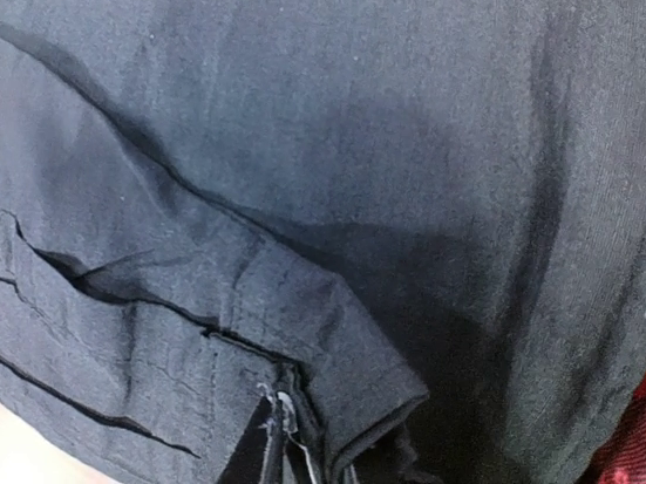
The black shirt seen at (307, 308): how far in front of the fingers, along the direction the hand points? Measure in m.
0.013m
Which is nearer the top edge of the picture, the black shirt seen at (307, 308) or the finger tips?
The black shirt seen at (307, 308)
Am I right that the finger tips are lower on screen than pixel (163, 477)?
No
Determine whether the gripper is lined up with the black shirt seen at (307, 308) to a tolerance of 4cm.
Yes
